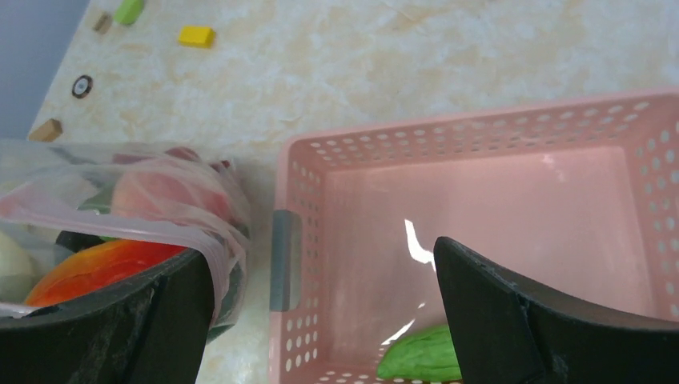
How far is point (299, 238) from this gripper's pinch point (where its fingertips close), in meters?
0.16

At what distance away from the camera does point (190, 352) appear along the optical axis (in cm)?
10.9

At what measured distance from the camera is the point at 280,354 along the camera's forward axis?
25.6cm

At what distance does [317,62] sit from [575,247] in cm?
32.3

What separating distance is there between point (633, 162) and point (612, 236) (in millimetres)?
61

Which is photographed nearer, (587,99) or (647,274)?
(587,99)

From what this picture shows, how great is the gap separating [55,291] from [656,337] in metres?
0.28

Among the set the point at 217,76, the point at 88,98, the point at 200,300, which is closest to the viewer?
the point at 200,300

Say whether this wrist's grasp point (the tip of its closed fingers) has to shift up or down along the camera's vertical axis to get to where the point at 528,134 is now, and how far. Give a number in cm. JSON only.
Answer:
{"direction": "up", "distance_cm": 6.8}

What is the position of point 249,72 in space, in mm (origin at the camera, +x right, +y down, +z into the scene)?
(-114, -154, 437)

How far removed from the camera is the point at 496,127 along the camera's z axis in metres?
0.27

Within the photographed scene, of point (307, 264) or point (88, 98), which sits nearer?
point (307, 264)

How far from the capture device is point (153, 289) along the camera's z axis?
0.09 meters

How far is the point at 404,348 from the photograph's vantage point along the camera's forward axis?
0.888ft

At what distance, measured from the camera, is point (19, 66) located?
571mm

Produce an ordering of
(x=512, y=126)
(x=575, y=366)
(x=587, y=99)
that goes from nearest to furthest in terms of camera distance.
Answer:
(x=575, y=366), (x=587, y=99), (x=512, y=126)

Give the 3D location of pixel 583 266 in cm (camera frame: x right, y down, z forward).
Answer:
(19.8, 5.8, 27.9)

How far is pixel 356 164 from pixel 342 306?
0.454ft

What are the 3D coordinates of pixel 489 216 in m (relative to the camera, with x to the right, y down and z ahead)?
(0.134, 0.020, 0.309)

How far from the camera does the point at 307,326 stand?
300 millimetres

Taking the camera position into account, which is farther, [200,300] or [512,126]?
[512,126]

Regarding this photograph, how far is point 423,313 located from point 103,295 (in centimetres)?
27.4

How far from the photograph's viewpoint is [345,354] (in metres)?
0.32

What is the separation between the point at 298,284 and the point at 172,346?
0.20 m

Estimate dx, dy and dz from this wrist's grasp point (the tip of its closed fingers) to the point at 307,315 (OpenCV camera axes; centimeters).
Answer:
(-2.4, 8.5, 15.3)

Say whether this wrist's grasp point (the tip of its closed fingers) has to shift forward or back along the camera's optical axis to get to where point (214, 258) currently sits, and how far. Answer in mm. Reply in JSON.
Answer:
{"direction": "back", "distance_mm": 19}

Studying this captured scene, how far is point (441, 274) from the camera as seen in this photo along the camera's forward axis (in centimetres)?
13.8
